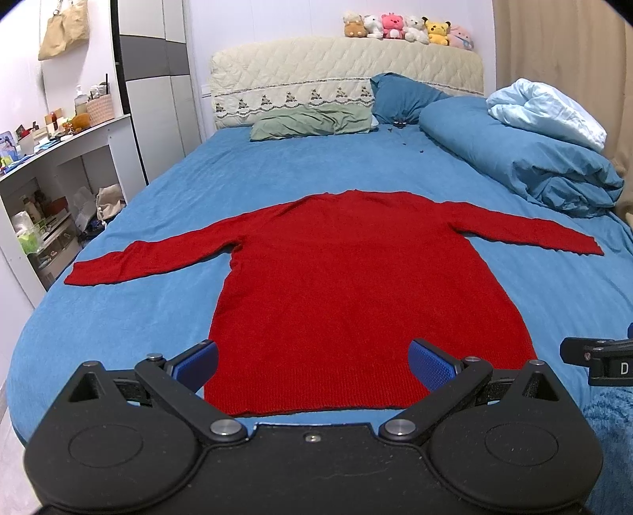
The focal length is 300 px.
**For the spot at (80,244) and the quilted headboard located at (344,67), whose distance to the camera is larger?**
the quilted headboard located at (344,67)

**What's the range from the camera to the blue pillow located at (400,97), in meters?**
~1.392 meters

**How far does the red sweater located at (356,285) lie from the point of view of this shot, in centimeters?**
~36.8 centimeters

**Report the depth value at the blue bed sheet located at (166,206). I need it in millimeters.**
~719 millimeters

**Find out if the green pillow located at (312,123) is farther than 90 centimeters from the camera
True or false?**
true

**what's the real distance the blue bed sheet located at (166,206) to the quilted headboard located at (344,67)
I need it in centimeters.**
~141.7 centimeters

